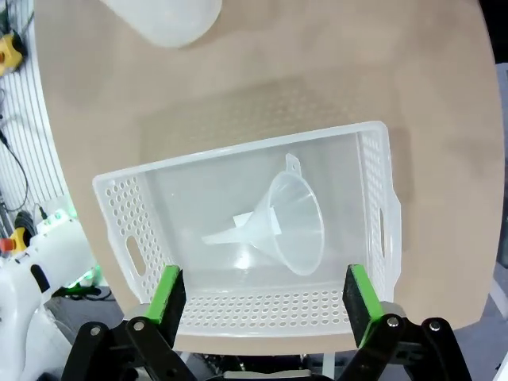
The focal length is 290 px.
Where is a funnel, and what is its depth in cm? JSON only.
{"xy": [290, 226], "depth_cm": 32.8}
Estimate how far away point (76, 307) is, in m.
1.852
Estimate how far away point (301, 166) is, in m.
0.302
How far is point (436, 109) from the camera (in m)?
0.251
